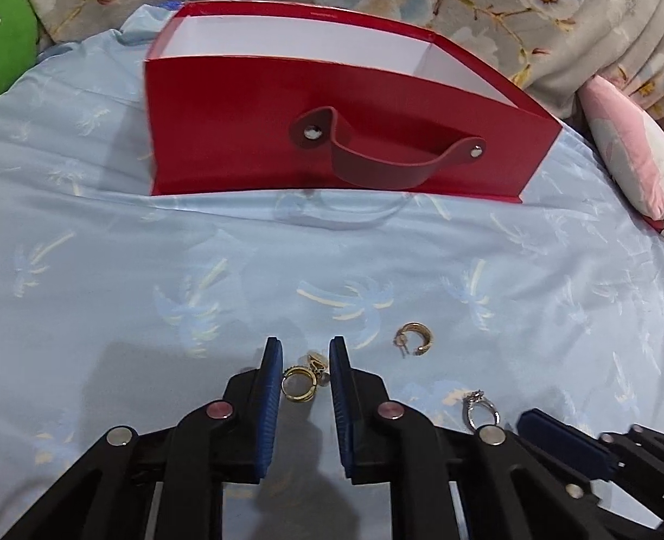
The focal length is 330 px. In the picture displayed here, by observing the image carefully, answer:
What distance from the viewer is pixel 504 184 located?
0.268 m

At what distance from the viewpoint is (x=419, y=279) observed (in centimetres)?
19.1

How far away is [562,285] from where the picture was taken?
22.4cm

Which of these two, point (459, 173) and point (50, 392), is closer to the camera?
point (50, 392)

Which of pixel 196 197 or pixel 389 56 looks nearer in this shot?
pixel 196 197

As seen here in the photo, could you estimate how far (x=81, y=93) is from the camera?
0.249m

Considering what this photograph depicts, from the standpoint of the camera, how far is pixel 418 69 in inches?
15.60

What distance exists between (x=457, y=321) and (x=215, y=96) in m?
0.178

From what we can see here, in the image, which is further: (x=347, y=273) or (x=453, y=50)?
(x=453, y=50)

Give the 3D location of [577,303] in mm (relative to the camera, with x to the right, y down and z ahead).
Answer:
(198, 28, 215)

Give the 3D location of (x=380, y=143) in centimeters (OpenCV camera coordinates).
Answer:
(3.2, -8.0, 20.1)

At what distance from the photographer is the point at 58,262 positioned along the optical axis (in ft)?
0.457

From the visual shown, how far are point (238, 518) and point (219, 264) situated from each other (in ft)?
0.398

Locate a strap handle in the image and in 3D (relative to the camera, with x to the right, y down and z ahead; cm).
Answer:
(385, 163), at (2.9, -5.6, 16.8)

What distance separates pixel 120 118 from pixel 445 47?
0.390 meters

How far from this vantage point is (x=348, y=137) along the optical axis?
7.21 inches

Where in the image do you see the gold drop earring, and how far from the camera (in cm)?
[301,379], 13.8 cm

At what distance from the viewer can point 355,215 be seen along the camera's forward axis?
21.3 centimetres

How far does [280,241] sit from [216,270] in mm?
40
